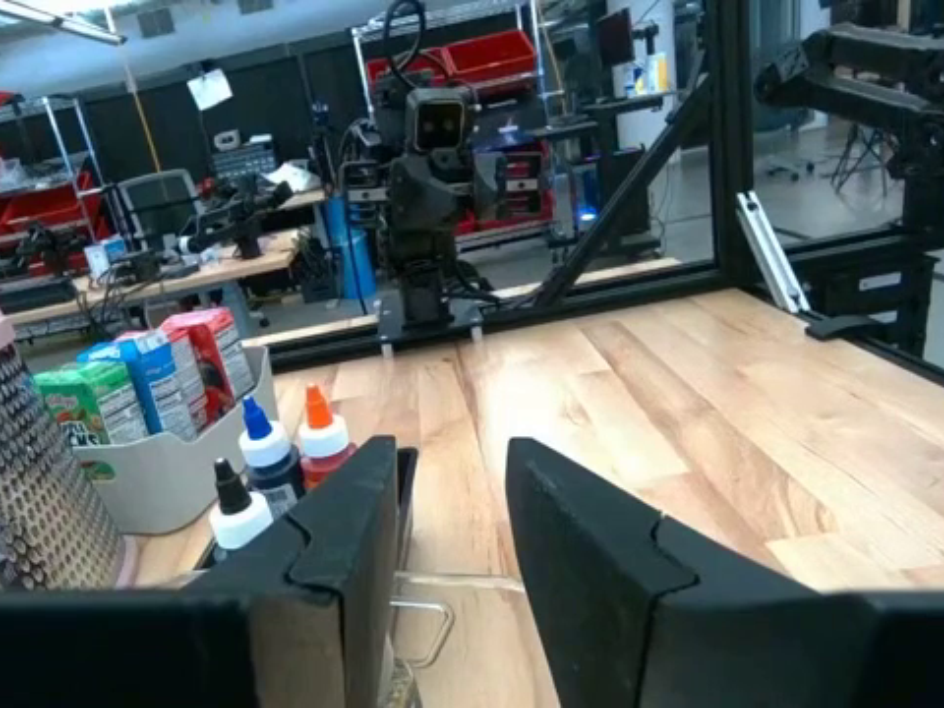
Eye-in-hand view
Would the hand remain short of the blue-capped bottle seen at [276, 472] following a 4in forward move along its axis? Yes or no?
Yes.
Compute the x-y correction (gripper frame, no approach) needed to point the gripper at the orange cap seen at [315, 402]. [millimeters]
Go 57mm left and 91mm down.
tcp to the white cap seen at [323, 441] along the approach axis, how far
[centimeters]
The white cap seen at [323, 441] is 22.7cm ahead.
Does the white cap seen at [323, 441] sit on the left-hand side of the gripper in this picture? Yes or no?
Yes.
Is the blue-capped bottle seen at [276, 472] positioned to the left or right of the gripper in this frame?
The answer is left.
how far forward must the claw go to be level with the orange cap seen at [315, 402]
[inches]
9.3in in the pointing direction.
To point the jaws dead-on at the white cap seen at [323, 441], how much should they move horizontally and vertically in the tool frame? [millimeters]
Move the gripper 52mm left and 111mm down.
